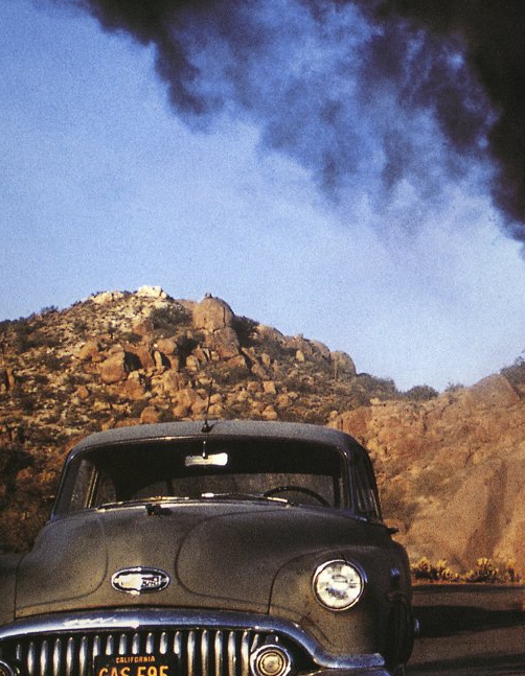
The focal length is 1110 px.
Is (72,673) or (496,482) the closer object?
(72,673)

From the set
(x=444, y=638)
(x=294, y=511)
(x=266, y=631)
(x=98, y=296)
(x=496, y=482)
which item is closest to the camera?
(x=266, y=631)

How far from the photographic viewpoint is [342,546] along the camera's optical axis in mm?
4468

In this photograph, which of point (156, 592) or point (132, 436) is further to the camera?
point (132, 436)

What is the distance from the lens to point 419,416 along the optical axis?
32104 millimetres

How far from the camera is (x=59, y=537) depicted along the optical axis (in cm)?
484

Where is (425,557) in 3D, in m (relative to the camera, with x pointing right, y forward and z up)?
(3.40, 23.47, -4.60)

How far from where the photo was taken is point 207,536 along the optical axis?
4517 millimetres

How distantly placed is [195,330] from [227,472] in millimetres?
34464

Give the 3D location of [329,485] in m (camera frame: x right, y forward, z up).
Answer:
(0.33, 5.51, -0.73)

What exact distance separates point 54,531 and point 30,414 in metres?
27.0

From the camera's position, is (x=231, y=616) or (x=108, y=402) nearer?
(x=231, y=616)

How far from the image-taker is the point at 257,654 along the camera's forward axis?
13.1 feet

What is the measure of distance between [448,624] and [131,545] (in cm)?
877

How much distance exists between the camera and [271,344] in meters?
41.2

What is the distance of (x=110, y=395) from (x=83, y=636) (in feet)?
96.1

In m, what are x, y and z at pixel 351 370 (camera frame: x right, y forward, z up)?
(3.23, 40.32, -1.17)

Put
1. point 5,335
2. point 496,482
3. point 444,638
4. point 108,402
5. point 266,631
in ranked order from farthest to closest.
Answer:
point 5,335
point 108,402
point 496,482
point 444,638
point 266,631

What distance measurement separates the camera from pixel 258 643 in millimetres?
4041

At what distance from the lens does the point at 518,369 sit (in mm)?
35926

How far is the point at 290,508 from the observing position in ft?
16.4

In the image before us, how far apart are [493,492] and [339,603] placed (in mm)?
21791

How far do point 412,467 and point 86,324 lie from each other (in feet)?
54.1
